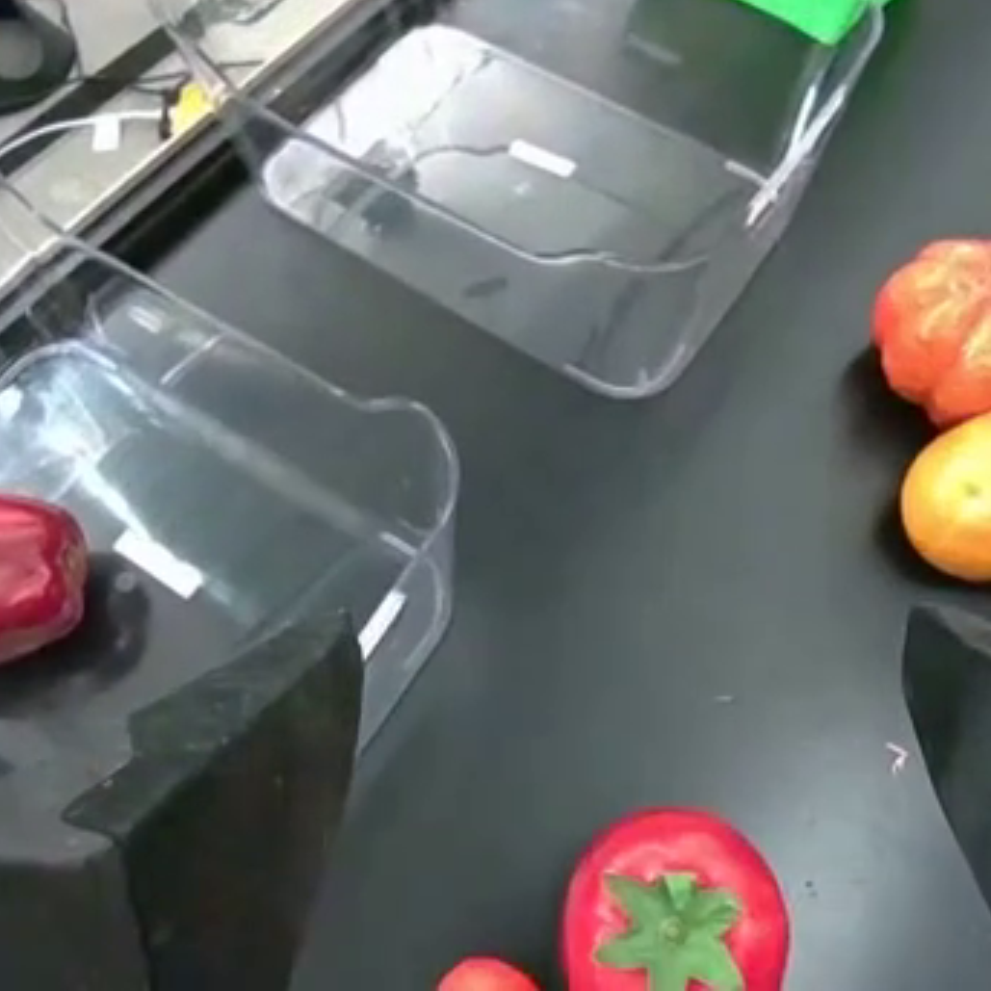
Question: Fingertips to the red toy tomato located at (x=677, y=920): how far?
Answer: 0.183 m

